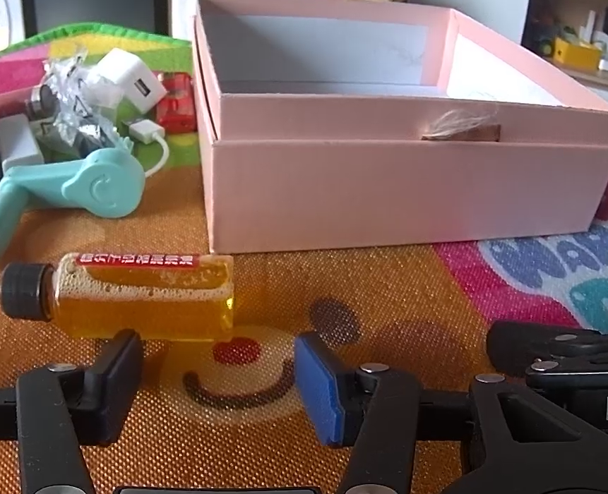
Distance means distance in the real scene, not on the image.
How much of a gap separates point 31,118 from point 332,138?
6.83 inches

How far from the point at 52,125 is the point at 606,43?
2.195 m

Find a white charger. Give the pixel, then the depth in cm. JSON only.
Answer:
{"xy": [129, 84], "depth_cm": 28.8}

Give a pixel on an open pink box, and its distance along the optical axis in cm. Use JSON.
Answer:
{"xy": [397, 183], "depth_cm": 21.1}

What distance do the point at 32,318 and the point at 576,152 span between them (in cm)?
23.7

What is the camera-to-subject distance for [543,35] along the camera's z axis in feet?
5.531

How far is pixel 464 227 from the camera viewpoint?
0.770 feet

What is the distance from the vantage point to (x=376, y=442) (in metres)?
0.079

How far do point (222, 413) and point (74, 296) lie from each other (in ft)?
0.191

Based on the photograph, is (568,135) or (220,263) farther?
(568,135)

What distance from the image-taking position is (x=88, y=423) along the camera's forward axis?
0.300ft

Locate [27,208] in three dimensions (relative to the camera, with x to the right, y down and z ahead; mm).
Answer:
(-126, -17, 218)

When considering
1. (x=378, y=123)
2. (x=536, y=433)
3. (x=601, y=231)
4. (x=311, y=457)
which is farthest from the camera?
(x=601, y=231)

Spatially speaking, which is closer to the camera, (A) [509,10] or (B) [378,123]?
(B) [378,123]

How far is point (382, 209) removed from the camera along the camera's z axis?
0.219 meters

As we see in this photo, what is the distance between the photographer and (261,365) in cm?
17.1

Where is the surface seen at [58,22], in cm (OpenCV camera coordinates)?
(-58.0, -54.7, 109.4)

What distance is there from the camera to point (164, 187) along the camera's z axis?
249 millimetres

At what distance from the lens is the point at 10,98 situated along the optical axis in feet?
0.956
